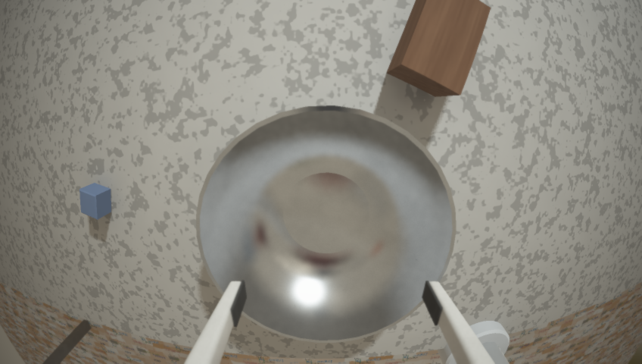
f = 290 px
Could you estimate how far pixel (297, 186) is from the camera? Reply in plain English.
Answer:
Looks like 232 millimetres.
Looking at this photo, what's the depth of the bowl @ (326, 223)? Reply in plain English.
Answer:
Roughly 240 millimetres from the viewpoint.
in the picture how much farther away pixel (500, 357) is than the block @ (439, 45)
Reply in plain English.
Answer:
By about 73 millimetres.
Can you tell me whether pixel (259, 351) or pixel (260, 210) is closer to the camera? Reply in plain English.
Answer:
It looks like pixel (260, 210) is nearer.
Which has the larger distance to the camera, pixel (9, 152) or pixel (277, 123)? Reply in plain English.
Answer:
My answer is pixel (9, 152).
